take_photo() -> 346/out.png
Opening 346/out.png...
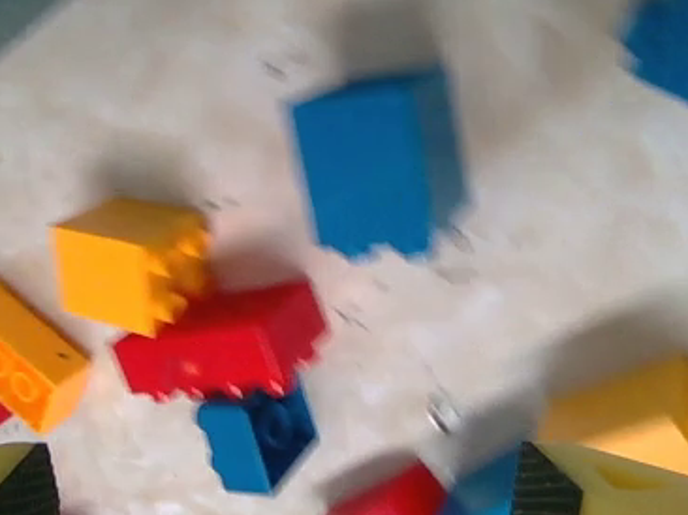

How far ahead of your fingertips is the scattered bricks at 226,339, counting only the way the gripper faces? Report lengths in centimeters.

10.8

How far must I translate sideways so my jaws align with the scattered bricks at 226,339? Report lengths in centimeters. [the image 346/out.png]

left by 1.6

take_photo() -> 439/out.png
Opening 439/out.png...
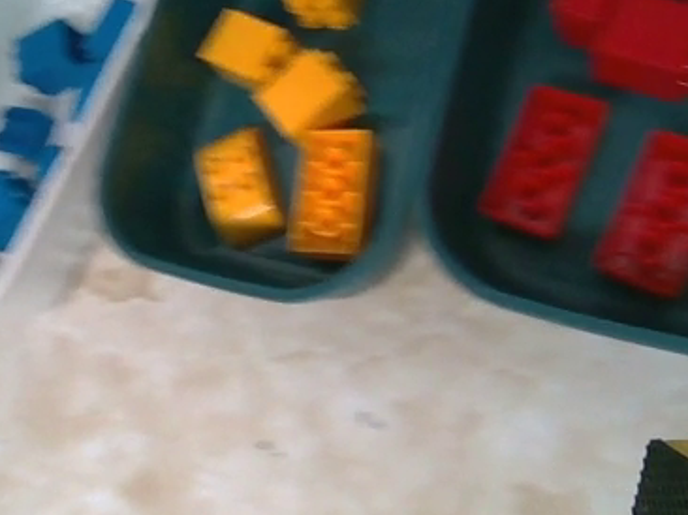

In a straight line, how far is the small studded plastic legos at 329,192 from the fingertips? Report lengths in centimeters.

28.2

